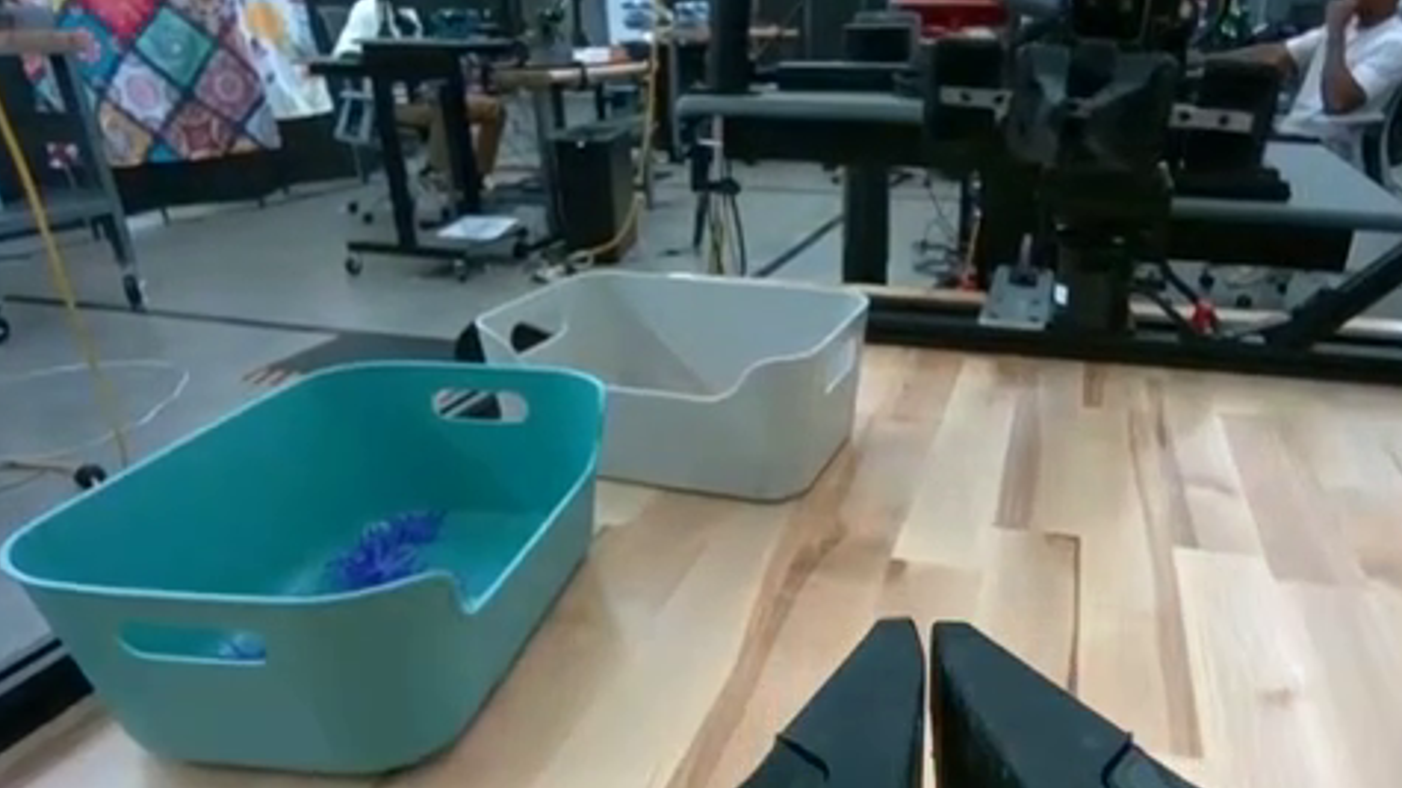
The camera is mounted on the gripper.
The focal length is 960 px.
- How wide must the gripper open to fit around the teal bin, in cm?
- 20.1 centimetres
